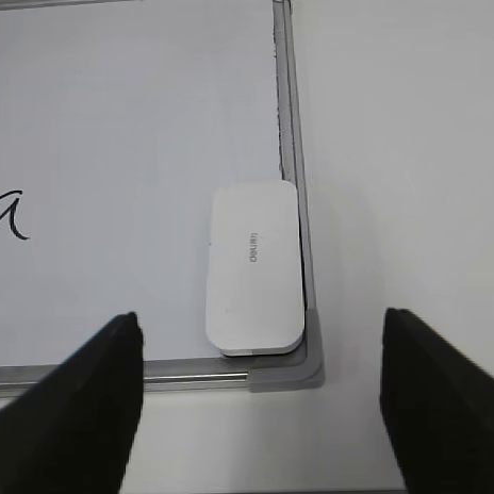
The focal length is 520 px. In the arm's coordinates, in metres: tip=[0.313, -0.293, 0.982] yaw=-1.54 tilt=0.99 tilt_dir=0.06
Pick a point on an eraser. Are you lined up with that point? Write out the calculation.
Eraser: at (253, 269)
Spot straight below the gripper: (270, 479)
Error right in the picture ≈ -0.008 m
Error up in the picture ≈ 0.124 m
Picture right, in the arm's axes = (cos(yaw), sin(yaw)) = (cos(-1.54), sin(-1.54)) = (0.031, -1.000)
Picture up, in the arm's axes = (-sin(yaw), cos(yaw)) = (1.000, 0.031)
Move = error right · picture right + error up · picture up = -0.008 · (0.031, -1.000) + 0.124 · (1.000, 0.031) = (0.124, 0.012) m
Target = tip + move = (0.313, -0.293) + (0.124, 0.012) = (0.437, -0.281) m
Distance to move = √(0.124² + 0.012²) = 0.125 m
Lined up (within 0.02 m)? 0.125 ≥ 0.02, so no
